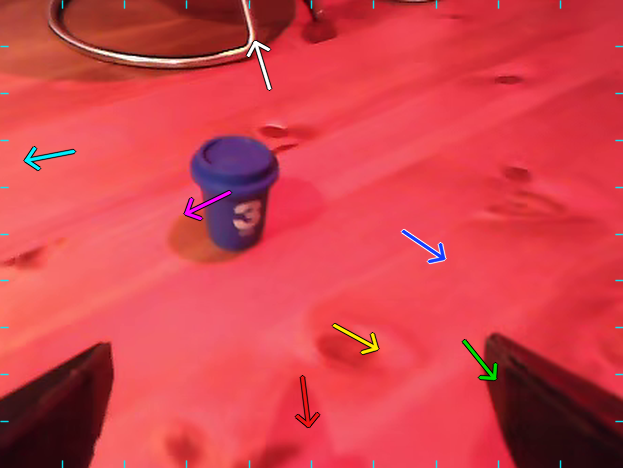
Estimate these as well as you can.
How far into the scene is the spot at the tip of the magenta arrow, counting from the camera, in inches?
~10.9 in
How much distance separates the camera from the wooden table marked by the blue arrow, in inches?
~10.6 in
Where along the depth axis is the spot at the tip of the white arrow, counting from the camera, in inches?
~15.5 in
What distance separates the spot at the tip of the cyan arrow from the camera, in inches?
~11.7 in
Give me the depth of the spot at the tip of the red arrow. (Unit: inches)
~8.0 in
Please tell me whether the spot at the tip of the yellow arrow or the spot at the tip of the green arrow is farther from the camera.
The spot at the tip of the yellow arrow
